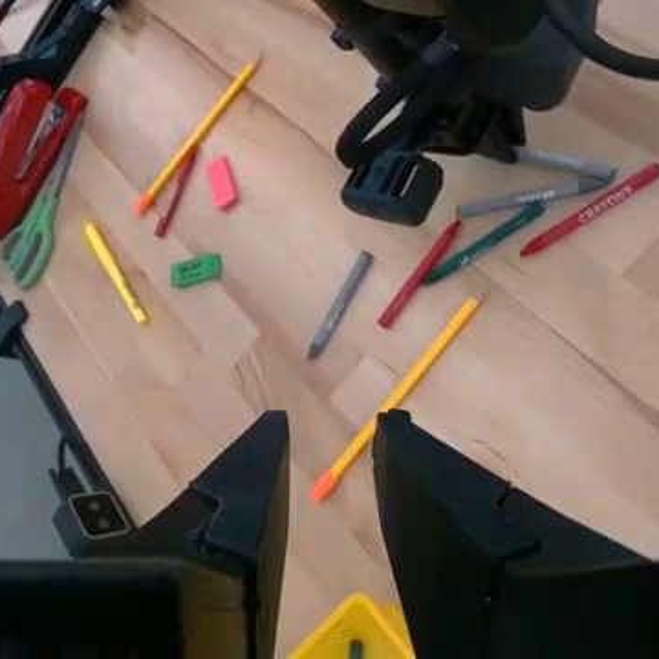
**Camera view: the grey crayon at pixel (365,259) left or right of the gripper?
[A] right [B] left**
[A] right

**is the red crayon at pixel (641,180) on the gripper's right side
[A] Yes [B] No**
[A] Yes

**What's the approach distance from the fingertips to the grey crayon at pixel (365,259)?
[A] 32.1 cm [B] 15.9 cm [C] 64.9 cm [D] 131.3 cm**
[A] 32.1 cm

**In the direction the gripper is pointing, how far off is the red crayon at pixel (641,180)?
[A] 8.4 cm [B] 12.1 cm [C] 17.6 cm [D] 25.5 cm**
[D] 25.5 cm

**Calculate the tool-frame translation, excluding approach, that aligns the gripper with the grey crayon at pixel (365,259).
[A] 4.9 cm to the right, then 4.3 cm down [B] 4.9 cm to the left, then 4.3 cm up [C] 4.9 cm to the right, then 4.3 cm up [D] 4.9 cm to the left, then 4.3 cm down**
[A] 4.9 cm to the right, then 4.3 cm down

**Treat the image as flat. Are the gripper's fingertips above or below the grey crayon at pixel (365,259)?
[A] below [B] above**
[A] below

